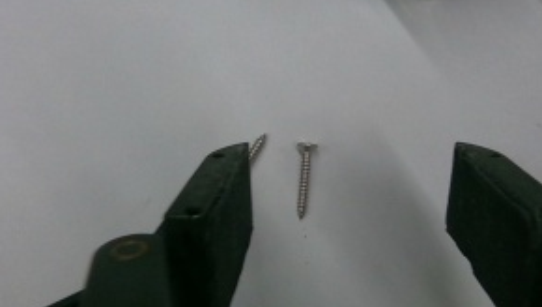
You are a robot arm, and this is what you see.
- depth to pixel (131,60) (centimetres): 14.4
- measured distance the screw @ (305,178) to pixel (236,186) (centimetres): 4.8
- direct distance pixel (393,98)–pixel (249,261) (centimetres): 7.1
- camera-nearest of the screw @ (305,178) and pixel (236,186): pixel (236,186)
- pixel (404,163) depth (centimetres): 13.0
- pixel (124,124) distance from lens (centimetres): 14.1
